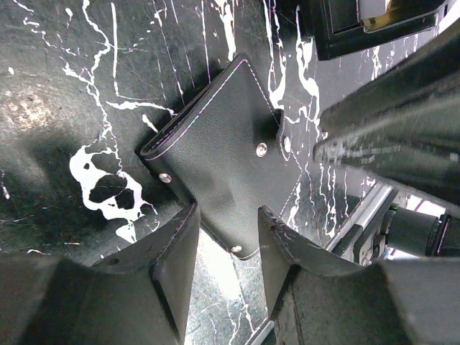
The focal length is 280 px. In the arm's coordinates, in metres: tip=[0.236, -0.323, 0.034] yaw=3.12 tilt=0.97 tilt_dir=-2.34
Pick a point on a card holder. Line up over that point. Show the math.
Card holder: pixel (219, 154)
Spot straight below the gripper: (214, 206)
Gap right in the picture: about 0.002 m
Gap up in the picture: about 0.029 m
Picture right, in the arm's axes = (cos(yaw), sin(yaw)) = (cos(3.12), sin(3.12)) = (-1.000, 0.022)
Picture up, in the arm's axes = (-sin(yaw), cos(yaw)) = (-0.022, -1.000)
Move = gap right * picture right + gap up * picture up = 0.002 * (-1.000, 0.022) + 0.029 * (-0.022, -1.000) = (-0.003, -0.029) m
Goal = tip + move = (0.236, -0.323) + (-0.003, -0.029) = (0.233, -0.352) m
Distance to move = sqrt((-0.003)^2 + (-0.029)^2) = 0.029 m
Lined up to begin with (within 0.02 m)? 0.029 >= 0.02, so no
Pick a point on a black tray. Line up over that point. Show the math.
Black tray: pixel (360, 32)
Spot straight below the gripper: (214, 206)
Gap right in the picture: about 0.083 m
Gap up in the picture: about 0.100 m
Picture right, in the arm's axes = (cos(yaw), sin(yaw)) = (cos(3.12), sin(3.12)) = (-1.000, 0.022)
Picture up, in the arm's axes = (-sin(yaw), cos(yaw)) = (-0.022, -1.000)
Move = gap right * picture right + gap up * picture up = 0.083 * (-1.000, 0.022) + 0.100 * (-0.022, -1.000) = (-0.085, -0.098) m
Goal = tip + move = (0.236, -0.323) + (-0.085, -0.098) = (0.151, -0.421) m
Distance to move = sqrt((-0.085)^2 + (-0.098)^2) = 0.130 m
Lined up to begin with (within 0.02 m)? 0.130 >= 0.02, so no
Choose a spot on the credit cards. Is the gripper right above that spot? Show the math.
Credit cards: pixel (392, 21)
Spot straight below the gripper: (214, 206)
Gap right in the picture: about 0.096 m
Gap up in the picture: about 0.106 m
Picture right, in the arm's axes = (cos(yaw), sin(yaw)) = (cos(3.12), sin(3.12)) = (-1.000, 0.022)
Picture up, in the arm's axes = (-sin(yaw), cos(yaw)) = (-0.022, -1.000)
Move = gap right * picture right + gap up * picture up = 0.096 * (-1.000, 0.022) + 0.106 * (-0.022, -1.000) = (-0.098, -0.104) m
Goal = tip + move = (0.236, -0.323) + (-0.098, -0.104) = (0.138, -0.427) m
Distance to move = sqrt((-0.098)^2 + (-0.104)^2) = 0.143 m
Lined up (within 0.02 m)? 0.143 >= 0.02, so no
